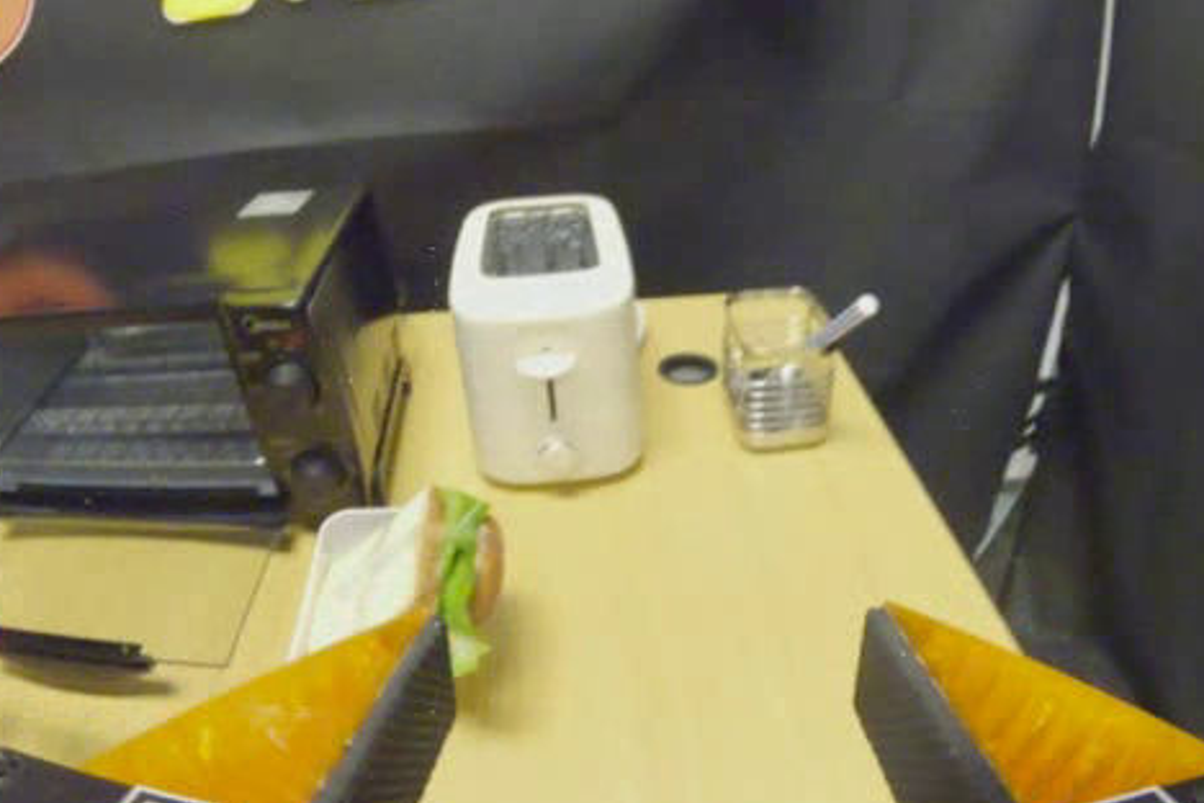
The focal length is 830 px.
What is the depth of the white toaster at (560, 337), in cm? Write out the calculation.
True size ≈ 12.2 cm
Opposite edges: (458, 353), (641, 325)
Size in pixels = √((641 − 458)² + (353 − 325)²) = 185 px
Depth = focal length × true size ÷ size in pixels = 830 × 12.2 ÷ 185 = 54.7 cm
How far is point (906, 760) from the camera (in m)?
0.11
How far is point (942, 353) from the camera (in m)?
1.01
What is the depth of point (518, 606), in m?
0.47
